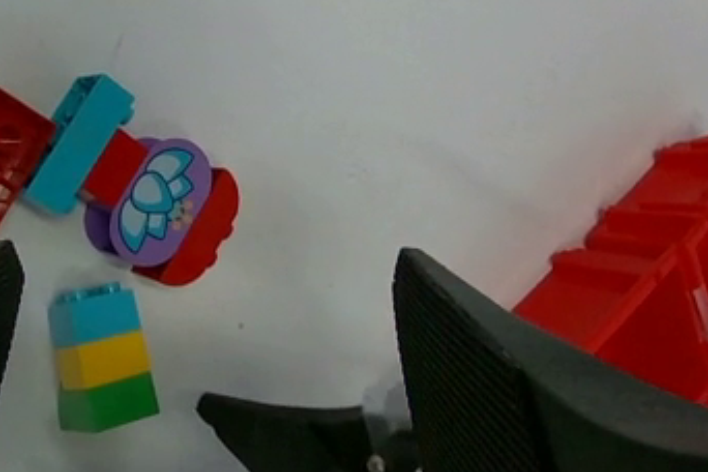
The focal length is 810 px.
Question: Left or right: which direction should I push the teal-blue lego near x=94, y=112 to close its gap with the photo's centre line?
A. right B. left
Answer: A

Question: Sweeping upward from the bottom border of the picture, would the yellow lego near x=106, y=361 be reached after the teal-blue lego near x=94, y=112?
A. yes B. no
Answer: B

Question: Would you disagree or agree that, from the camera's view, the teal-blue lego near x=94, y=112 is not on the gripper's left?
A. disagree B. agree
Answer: A

